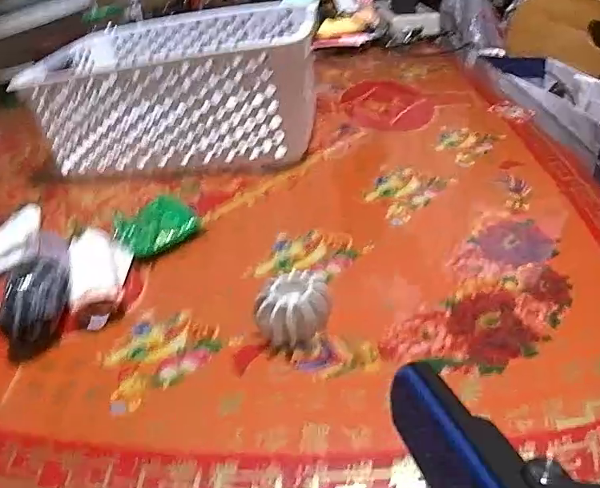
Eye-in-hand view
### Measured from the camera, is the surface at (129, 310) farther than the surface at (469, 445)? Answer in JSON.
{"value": true}

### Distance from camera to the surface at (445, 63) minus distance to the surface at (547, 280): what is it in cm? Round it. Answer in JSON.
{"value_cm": 37}

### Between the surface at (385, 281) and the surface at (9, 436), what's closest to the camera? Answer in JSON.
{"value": "surface at (9, 436)"}

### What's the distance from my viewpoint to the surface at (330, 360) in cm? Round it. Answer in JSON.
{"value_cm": 27}

